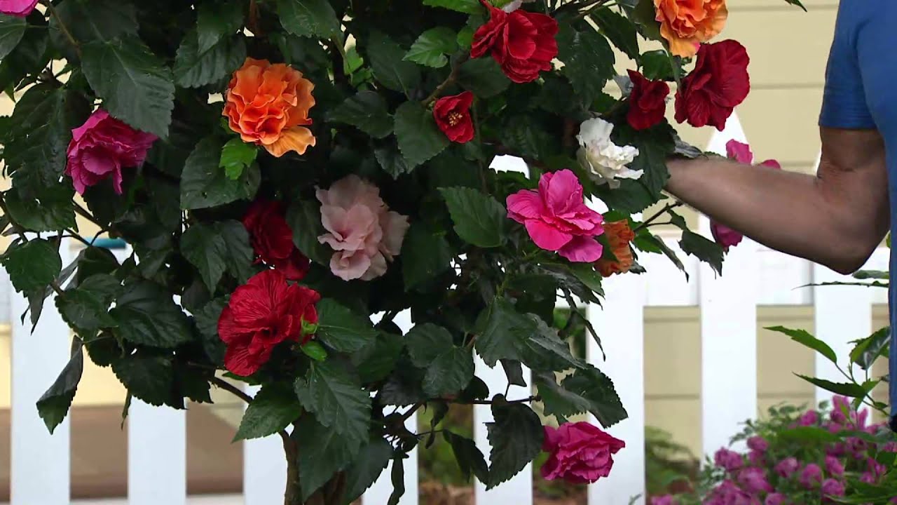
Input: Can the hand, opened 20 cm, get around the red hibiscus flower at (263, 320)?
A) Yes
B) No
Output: A
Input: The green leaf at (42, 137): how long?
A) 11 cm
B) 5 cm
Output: A
